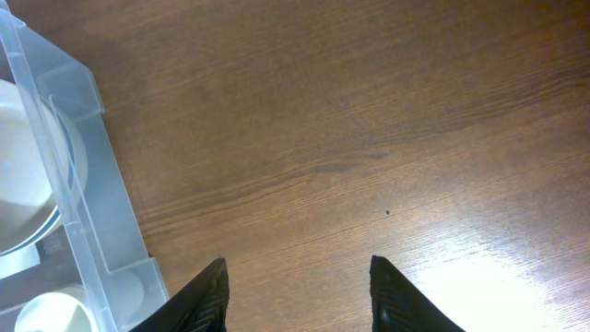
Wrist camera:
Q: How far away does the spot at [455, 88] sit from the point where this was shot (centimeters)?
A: 38.4
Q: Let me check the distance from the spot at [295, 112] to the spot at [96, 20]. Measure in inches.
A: 11.9
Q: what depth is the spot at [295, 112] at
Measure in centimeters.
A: 39.0
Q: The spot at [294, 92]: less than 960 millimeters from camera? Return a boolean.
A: True
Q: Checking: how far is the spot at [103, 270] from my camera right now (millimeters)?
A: 280
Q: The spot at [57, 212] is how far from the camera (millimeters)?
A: 333
